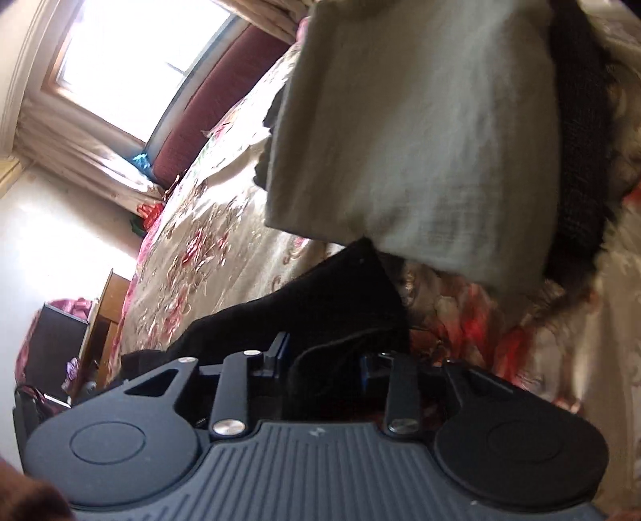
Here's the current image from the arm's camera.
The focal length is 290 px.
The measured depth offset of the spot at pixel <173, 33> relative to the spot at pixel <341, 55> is 1.47 m.
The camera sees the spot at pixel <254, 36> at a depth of 1.61 m.
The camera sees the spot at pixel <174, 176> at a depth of 2.32 m.
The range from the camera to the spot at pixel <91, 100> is 1.82 m.
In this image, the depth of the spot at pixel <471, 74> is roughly 0.09 m.
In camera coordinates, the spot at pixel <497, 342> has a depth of 0.09 m.
